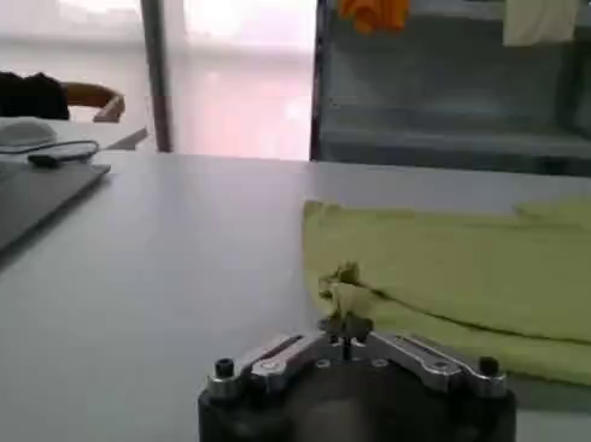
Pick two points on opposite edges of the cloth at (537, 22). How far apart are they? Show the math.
Real span ≈ 19.3 cm
Edge pixels: (504, 22), (575, 22)
Apparent span = 575 - 504 = 71 px
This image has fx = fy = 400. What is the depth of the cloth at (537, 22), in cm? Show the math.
Distance = focal length * real span / apparent span = 400 * 19.3 / 71 = 108.7 cm
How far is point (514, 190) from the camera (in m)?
0.594
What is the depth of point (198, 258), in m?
0.370
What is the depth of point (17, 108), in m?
1.451
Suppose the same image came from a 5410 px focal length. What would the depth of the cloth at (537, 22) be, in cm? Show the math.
Distance = focal length * real span / apparent span = 5410 * 19.3 / 71 = 1470.6 cm
